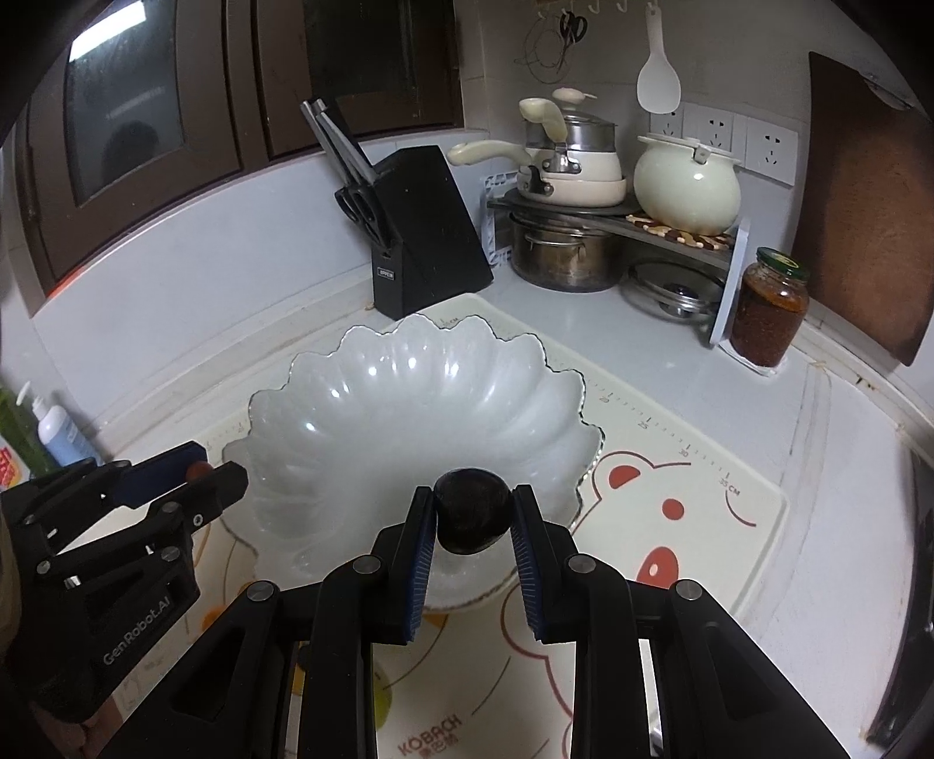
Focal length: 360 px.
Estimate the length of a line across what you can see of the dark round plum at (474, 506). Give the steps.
Actual size ≈ 2.8 cm
Edge pixels: (472, 467), (477, 553)
Apparent size = √((477 − 472)² + (553 − 467)²) = 86 px
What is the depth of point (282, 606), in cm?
6.2
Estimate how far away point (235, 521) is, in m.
0.20
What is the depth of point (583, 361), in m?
0.40
